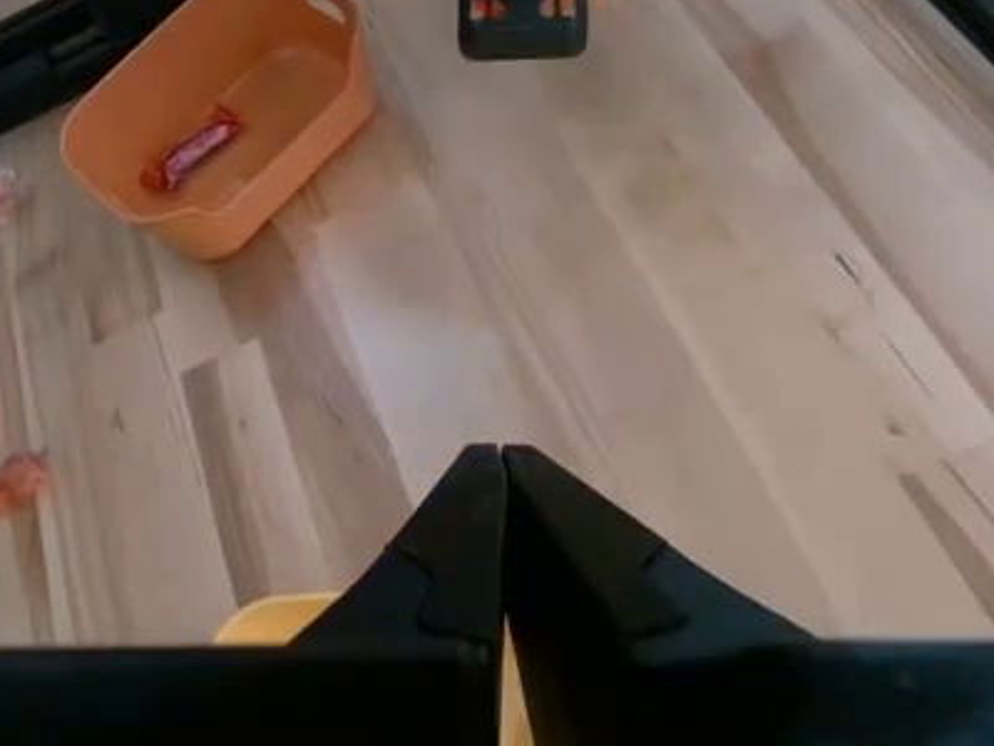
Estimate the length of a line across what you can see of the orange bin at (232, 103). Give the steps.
Actual span ≈ 11.3 cm
Opposite edges: (158, 31), (307, 180)
Span in the image = √((307 - 158)² + (180 - 31)²) = 211 px
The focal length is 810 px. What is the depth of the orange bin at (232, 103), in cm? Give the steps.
Depth = focal length · actual span / span in the image = 810 · 11.3 / 211 = 43.4 cm
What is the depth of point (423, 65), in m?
0.442
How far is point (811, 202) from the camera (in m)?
0.355
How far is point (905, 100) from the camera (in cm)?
36.3
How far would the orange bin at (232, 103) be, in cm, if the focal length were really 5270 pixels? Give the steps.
Depth = focal length · actual span / span in the image = 5270 · 11.3 / 211 = 282.2 cm
